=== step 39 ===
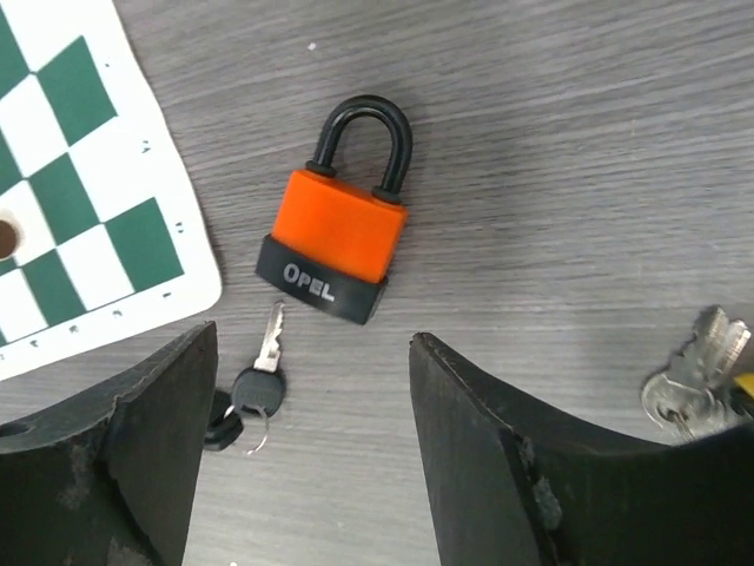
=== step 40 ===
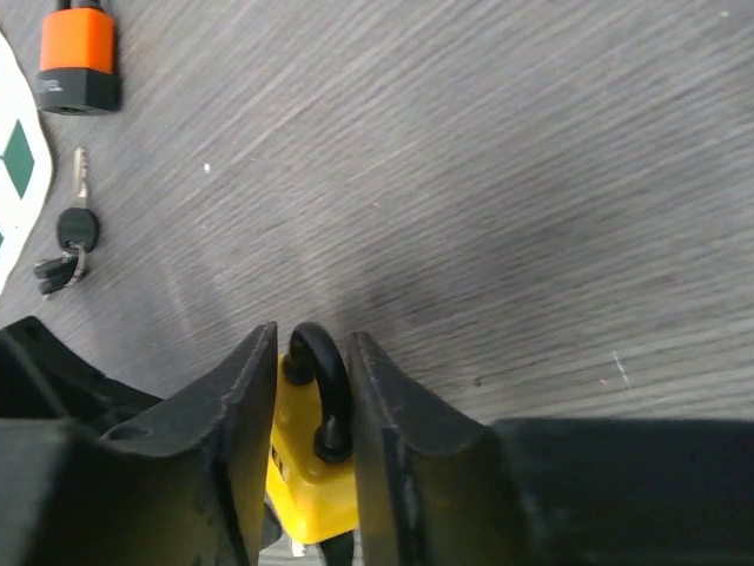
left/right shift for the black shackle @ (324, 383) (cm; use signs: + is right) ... 0.5
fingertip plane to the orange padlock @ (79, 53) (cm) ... 13.6
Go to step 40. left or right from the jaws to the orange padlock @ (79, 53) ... left
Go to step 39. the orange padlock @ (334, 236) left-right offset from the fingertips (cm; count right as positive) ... 0.8
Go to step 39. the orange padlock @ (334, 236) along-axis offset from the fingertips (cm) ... 3.9
